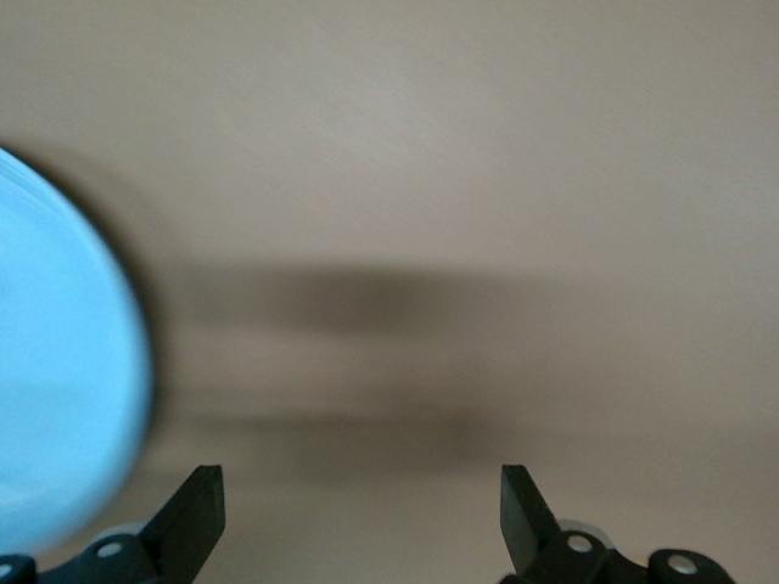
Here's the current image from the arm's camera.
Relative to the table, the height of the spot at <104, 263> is 0.8 inches.
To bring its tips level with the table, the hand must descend 2.5 inches.
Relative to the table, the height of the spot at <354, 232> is 0.0 inches.
